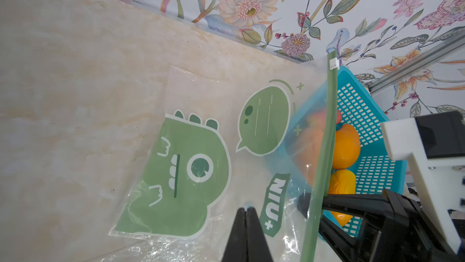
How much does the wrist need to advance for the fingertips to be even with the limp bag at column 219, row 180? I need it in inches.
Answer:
6.4
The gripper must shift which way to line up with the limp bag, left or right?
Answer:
left
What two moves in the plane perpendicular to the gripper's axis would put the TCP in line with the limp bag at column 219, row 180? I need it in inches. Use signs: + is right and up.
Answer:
[-1.9, -5.3]
